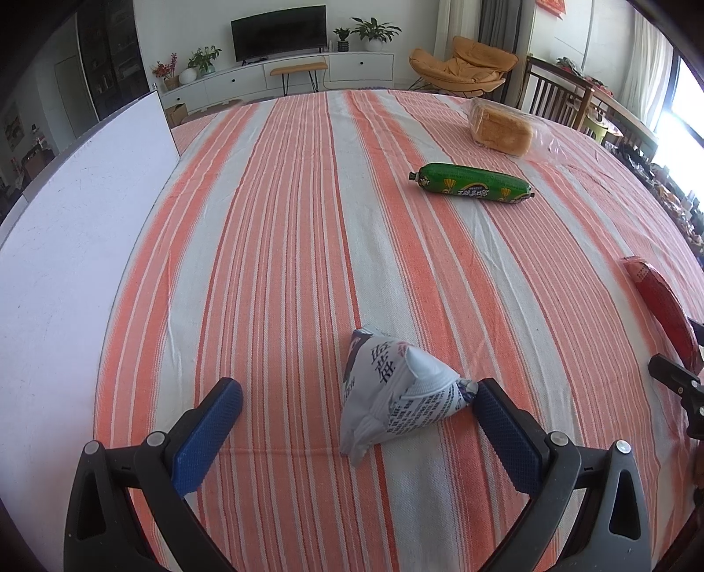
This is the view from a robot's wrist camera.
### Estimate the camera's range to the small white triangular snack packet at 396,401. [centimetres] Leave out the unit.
7.7

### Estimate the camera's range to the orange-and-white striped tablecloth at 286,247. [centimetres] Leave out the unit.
15.7

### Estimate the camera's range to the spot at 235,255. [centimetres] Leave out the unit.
15.4

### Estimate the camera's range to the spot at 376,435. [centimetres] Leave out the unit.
8.5

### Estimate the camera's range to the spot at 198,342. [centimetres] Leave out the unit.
12.3

